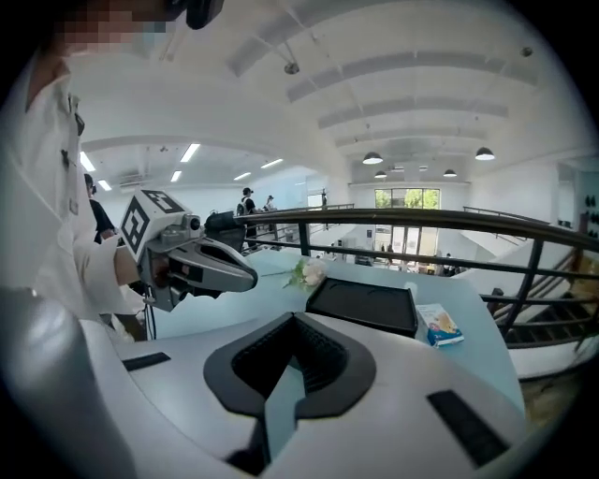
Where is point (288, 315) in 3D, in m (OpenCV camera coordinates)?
(-0.006, 0.054, 0.099)

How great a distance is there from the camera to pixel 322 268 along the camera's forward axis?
536mm

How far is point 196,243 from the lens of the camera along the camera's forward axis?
173 millimetres

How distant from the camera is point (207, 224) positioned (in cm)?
138.0

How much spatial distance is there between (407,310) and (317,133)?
4.943 metres

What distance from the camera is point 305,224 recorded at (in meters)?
0.917

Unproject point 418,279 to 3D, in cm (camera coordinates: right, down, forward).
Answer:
(48.8, 14.3, 45.2)

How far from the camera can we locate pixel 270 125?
2.486 m

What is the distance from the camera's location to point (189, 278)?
0.137 metres

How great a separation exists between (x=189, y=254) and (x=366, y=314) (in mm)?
334

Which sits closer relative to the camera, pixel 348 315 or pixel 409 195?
pixel 348 315

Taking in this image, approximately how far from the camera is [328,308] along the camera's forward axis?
0.303 m

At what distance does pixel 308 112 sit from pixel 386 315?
14.441 feet

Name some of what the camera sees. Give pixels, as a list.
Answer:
- railing (450,223)

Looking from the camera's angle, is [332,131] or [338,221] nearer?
[338,221]

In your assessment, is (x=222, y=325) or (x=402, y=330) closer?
(x=402, y=330)

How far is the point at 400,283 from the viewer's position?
1.472 ft

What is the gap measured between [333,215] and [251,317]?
24.73 inches
